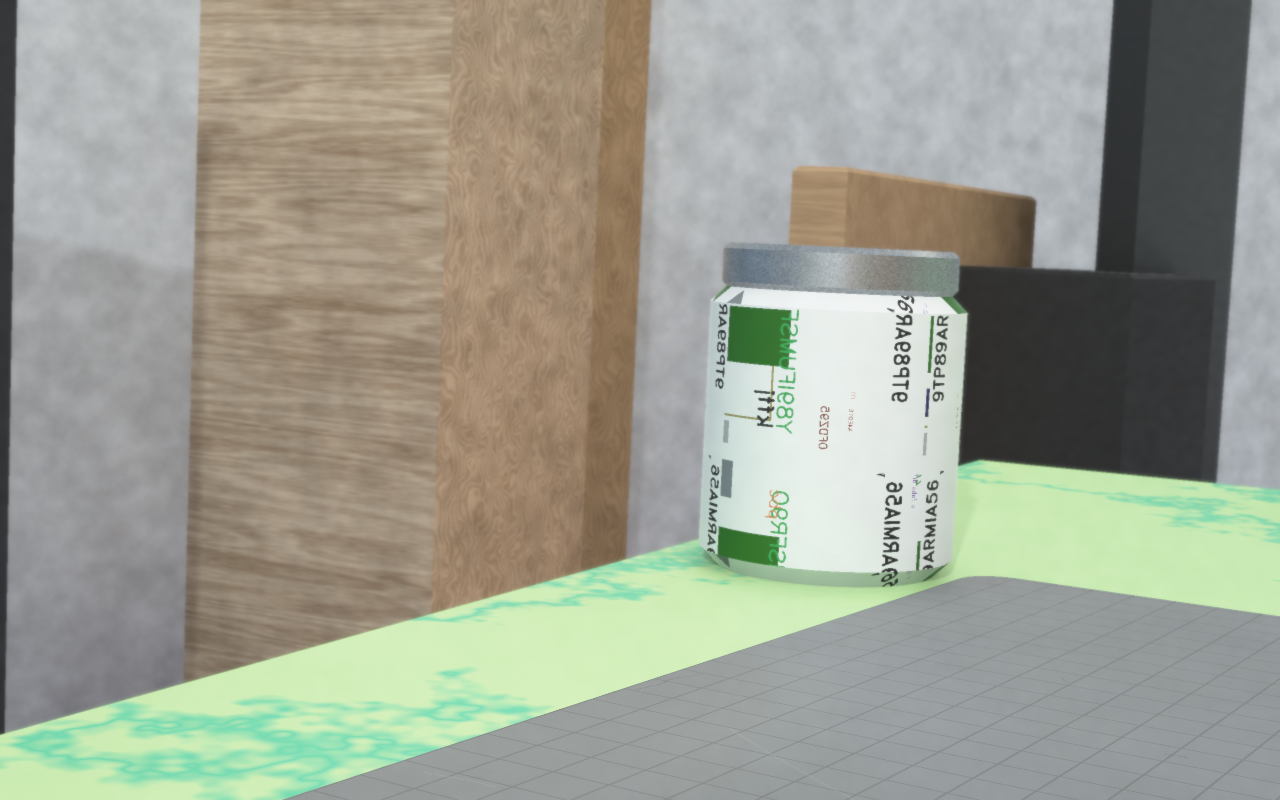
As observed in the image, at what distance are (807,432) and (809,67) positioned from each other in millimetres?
2658

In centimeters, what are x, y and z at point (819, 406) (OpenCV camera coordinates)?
(5.7, 0.2, 58.5)

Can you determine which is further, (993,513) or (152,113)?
(152,113)

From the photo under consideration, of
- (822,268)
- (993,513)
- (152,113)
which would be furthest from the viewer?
(152,113)

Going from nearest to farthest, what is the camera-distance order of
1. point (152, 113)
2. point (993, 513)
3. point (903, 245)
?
point (993, 513)
point (903, 245)
point (152, 113)

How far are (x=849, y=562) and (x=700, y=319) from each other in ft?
8.344

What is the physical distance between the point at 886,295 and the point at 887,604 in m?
0.099

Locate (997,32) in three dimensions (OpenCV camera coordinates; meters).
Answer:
(0.647, -0.666, 3.329)

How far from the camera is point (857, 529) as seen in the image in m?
0.588

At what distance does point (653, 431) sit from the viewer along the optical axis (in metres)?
3.107

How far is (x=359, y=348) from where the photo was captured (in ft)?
5.835

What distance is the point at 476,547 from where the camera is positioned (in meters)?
1.821

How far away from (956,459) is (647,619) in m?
0.141

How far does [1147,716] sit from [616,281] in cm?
257.7

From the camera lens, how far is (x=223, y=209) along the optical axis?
184.6cm

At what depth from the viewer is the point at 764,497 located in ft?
1.949

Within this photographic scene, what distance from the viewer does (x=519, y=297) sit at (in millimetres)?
1856

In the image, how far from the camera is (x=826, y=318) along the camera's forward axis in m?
0.582

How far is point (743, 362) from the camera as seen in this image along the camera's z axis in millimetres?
598

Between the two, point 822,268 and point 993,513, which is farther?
point 993,513

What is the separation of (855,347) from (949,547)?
81 millimetres

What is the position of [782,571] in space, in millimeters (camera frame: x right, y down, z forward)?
(46, 55, 594)
